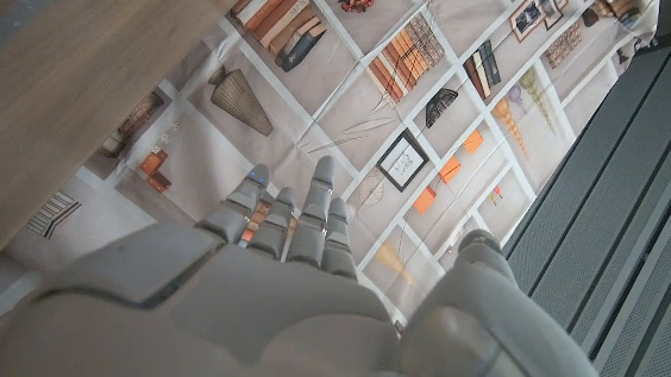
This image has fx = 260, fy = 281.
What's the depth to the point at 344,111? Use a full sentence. The depth of the point at 344,111 is 23.0 inches.
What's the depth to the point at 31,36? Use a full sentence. The depth of the point at 31,36 is 8.7 inches.
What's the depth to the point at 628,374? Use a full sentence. The depth of the point at 628,374 is 34.2 inches.
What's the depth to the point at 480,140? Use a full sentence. The depth of the point at 480,140 is 27.5 inches.
